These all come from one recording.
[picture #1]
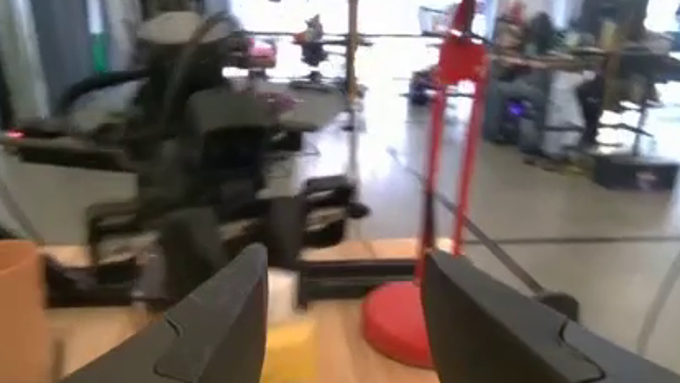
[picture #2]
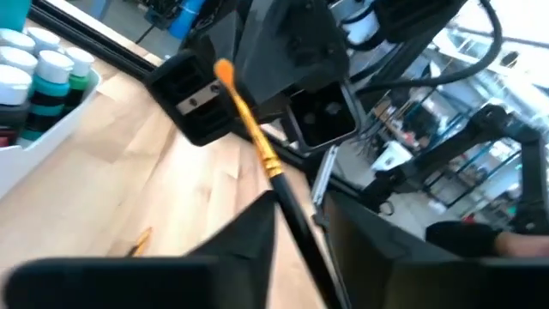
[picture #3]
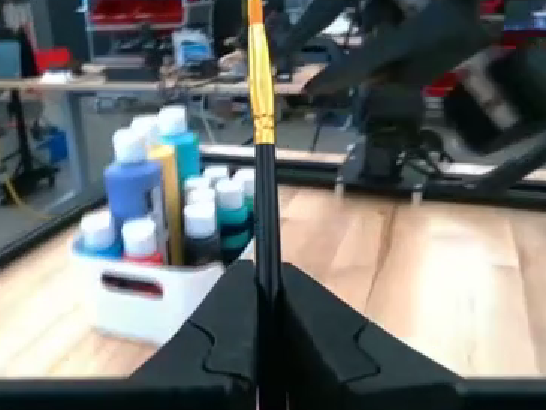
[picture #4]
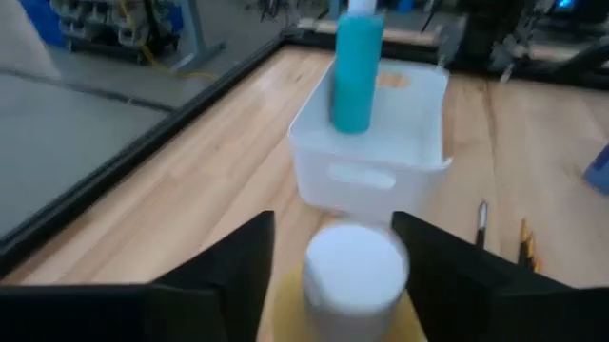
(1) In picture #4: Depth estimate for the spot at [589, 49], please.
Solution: 1.6 feet
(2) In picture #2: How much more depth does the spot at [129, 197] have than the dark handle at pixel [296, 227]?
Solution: 0.8 feet
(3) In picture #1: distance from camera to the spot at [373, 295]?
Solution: 2.0 feet
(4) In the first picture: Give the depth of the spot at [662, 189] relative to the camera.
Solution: 12.6 feet
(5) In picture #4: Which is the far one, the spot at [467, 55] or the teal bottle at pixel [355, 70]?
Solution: the spot at [467, 55]
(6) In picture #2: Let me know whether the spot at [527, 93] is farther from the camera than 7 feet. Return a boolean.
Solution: true
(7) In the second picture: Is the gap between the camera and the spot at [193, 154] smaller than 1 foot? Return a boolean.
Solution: false
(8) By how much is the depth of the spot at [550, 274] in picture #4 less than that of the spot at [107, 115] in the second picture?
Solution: 0.6 feet
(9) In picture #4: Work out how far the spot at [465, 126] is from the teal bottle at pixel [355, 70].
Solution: 0.6 feet
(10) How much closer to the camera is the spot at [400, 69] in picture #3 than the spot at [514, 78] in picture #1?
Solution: 14.6 feet
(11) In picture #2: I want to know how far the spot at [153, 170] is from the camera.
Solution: 1.3 feet
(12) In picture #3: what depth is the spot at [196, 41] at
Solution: 7.9 feet
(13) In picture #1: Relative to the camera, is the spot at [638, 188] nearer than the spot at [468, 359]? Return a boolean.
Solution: false
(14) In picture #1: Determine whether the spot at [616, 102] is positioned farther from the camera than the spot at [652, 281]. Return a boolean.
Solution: true
